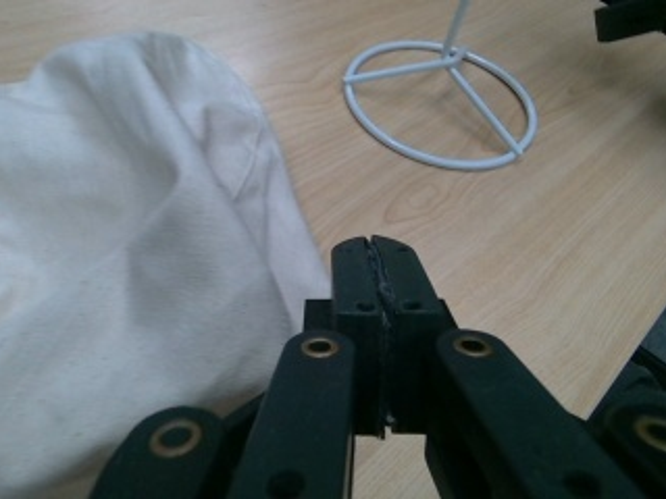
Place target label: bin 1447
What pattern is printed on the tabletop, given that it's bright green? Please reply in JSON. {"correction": "The tabletop is not bright green; it is a light tan colour", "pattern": "wood grain"}
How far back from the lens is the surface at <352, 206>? Approximately 251 millimetres.
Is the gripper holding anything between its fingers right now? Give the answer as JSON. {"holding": null, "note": "The fingers are closed together with nothing visible between them"}
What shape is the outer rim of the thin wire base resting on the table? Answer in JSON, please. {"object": "wire base", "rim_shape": "circle"}
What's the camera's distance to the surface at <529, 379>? 64 millimetres from the camera.
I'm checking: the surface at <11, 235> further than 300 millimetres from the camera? No.
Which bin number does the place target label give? The label gives bin 1447.
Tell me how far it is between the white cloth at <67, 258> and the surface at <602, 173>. approx 319 millimetres
